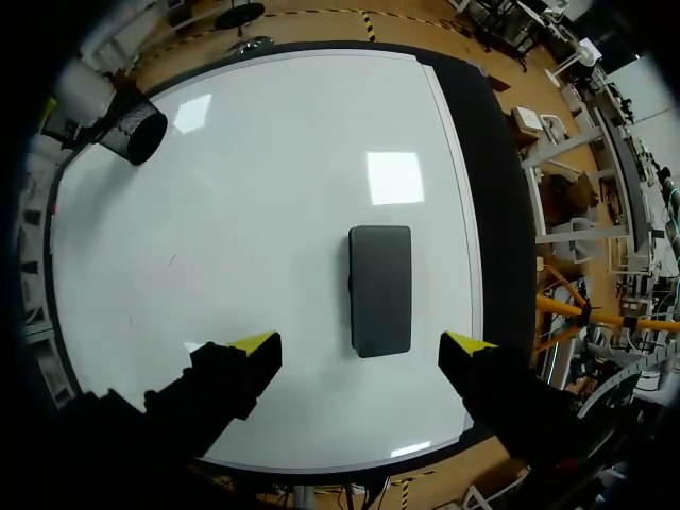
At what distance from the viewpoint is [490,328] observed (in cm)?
23.1

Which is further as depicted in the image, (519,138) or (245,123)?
(519,138)

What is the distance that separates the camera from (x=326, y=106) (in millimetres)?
212

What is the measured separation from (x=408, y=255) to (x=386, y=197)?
7.0 centimetres

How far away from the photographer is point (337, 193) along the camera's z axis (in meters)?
0.210

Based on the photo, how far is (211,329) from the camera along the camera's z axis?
0.624 ft

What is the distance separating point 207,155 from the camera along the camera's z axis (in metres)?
0.193

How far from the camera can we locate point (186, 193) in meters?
0.189

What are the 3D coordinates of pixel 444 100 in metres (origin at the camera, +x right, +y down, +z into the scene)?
(0.121, -0.210, 0.232)

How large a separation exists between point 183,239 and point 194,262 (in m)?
0.030

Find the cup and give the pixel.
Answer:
(138, 130)

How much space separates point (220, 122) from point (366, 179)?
18.9 cm

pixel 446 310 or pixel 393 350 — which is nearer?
pixel 393 350

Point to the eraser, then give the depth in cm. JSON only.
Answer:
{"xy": [380, 289], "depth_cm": 17.6}

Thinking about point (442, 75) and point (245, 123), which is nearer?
point (245, 123)

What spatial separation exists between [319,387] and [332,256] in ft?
0.453

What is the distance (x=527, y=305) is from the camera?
0.243 m

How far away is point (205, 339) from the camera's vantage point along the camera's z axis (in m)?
0.189

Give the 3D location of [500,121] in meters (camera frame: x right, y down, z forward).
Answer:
(0.227, -0.208, 0.246)
